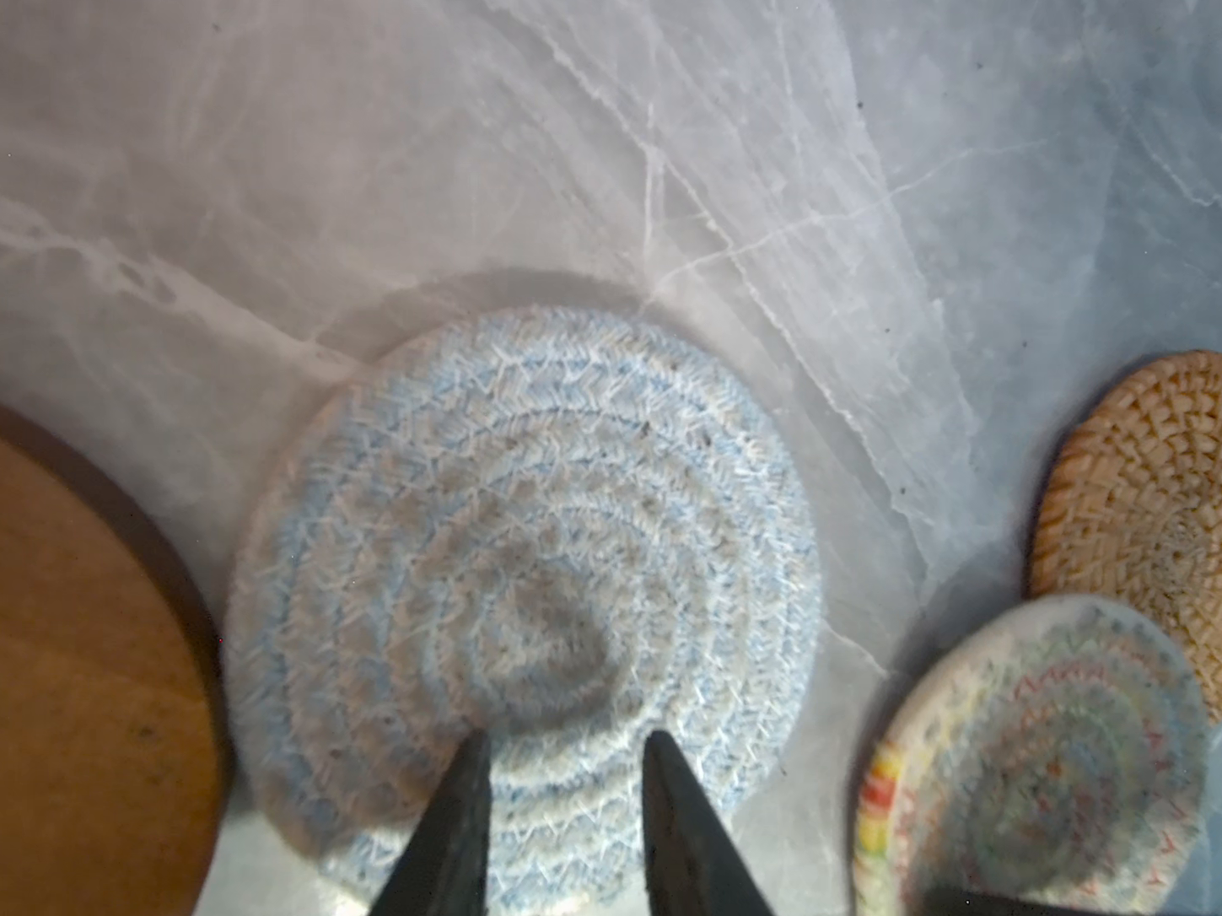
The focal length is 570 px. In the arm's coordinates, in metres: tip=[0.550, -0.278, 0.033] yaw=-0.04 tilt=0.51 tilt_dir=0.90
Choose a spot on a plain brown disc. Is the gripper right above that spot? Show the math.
Plain brown disc: pixel (1, 759)
Spot straight below the gripper: (551, 745)
Error right in the image ≈ -0.075 m
Error up in the image ≈ 0.015 m (measured parallel to the ground, though from here the point appears below the landing spot)
Image right, in the arm's axes = (cos(yaw), sin(yaw)) = (cos(-0.04), sin(-0.04)) = (0.999, -0.040)
Image up, in the arm's axes = (-sin(yaw), cos(yaw)) = (0.040, 0.999)
Move = error right × image right + error up × image up = -0.075 × (0.999, -0.040) + 0.015 × (0.040, 0.999) = (-0.074, 0.018) m
Goal = tip + move = (0.550, -0.278) + (-0.074, 0.018) = (0.476, -0.260) m
Distance to move = √((-0.074)² + 0.018²) = 0.076 m
Lined up (within 0.02 m)? 0.076 ≥ 0.02, so no
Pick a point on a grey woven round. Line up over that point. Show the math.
Grey woven round: pixel (530, 559)
Spot straight below the gripper: (551, 745)
Error right in the image ≈ -0.004 m
Error up in the image ≈ 0.032 m
Image right, in the arm's axes = (cos(yaw), sin(yaw)) = (cos(-0.04), sin(-0.04)) = (0.999, -0.040)
Image up, in the arm's axes = (-sin(yaw), cos(yaw)) = (0.040, 0.999)
Move = error right × image right + error up × image up = -0.004 × (0.999, -0.040) + 0.032 × (0.040, 0.999) = (-0.003, 0.032) m
Goal = tip + move = (0.550, -0.278) + (-0.003, 0.032) = (0.547, -0.246) m
Distance to move = √((-0.003)² + 0.032²) = 0.032 m
Lined up already (within 0.02 m)? 0.032 ≥ 0.02, so no
